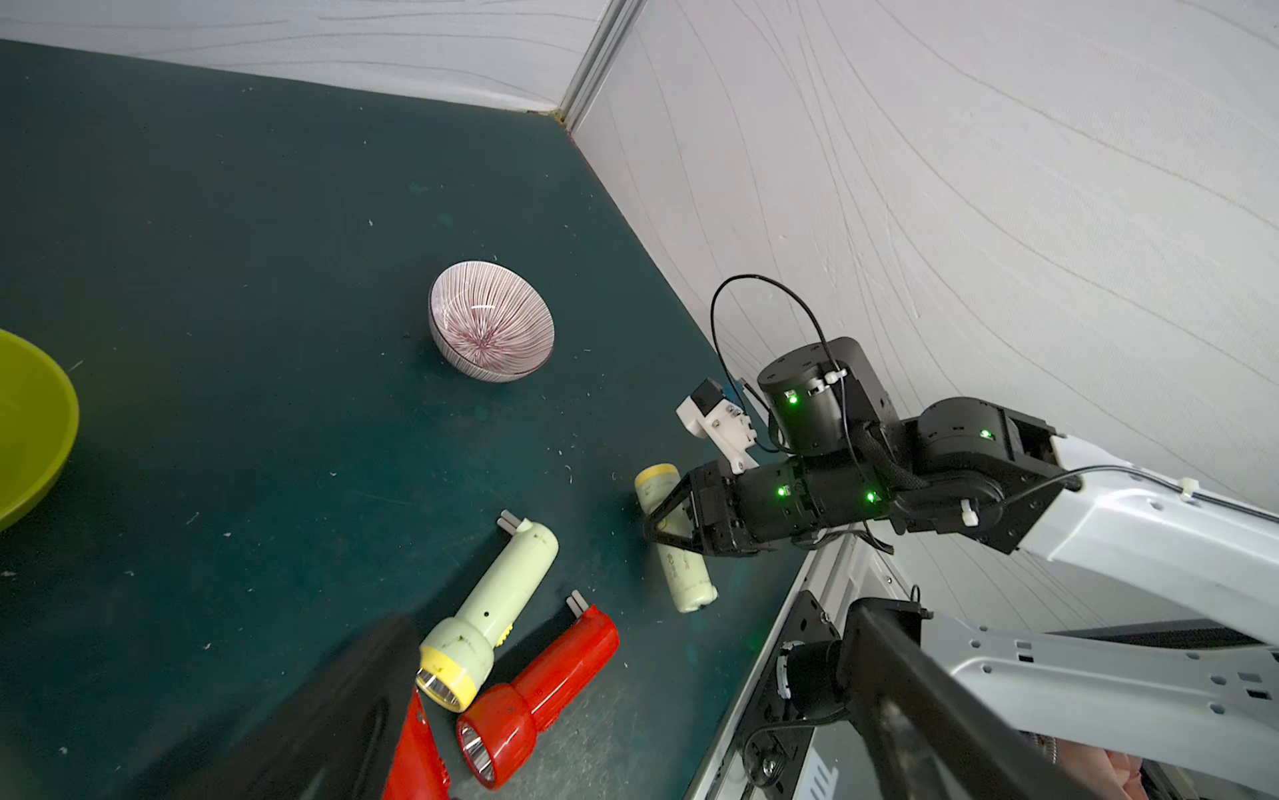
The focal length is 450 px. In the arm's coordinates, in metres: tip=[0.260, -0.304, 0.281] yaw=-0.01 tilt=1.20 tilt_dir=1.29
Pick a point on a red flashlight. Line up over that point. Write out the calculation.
Red flashlight: at (517, 709)
Going straight down, the gripper lands at: (381, 712)
Error right in the image ~ 0.071 m
Error up in the image ~ 0.001 m
Image right, in the arm's axes = (cos(yaw), sin(yaw)) = (cos(-0.01), sin(-0.01)) = (1.000, -0.010)
Image up, in the arm's axes = (-sin(yaw), cos(yaw)) = (0.010, 1.000)
Move = error right * image right + error up * image up = 0.071 * (1.000, -0.010) + 0.001 * (0.010, 1.000) = (0.071, 0.000) m
Goal = tip + move = (0.260, -0.304) + (0.071, 0.000) = (0.331, -0.304) m
Distance to move = sqrt(0.071**2 + 0.000**2) = 0.071 m
Lined up already (within 0.02 m)? 0.071 >= 0.02, so no
